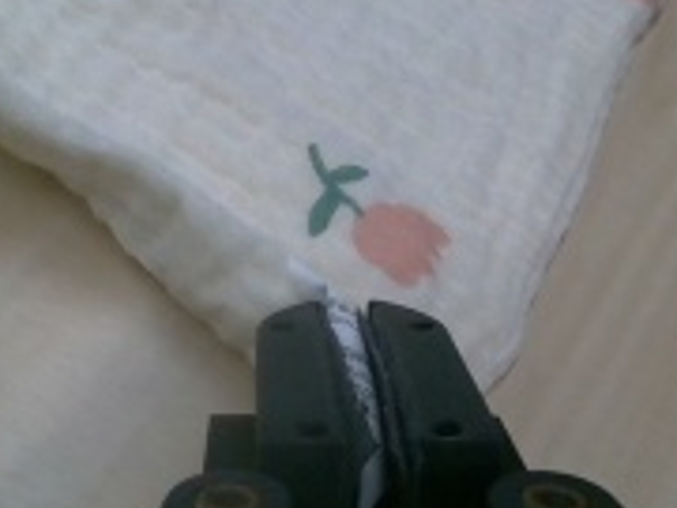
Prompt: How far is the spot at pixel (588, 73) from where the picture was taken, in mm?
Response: approx. 178 millimeters

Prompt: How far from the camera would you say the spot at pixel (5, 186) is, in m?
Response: approx. 0.125 meters

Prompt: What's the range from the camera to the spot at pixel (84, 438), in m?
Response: approx. 0.109 meters

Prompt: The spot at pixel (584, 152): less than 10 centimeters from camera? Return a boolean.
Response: false

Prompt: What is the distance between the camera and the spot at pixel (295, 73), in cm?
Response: approx. 15.5 centimeters

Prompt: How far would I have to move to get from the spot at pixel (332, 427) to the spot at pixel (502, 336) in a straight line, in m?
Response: approx. 0.067 meters

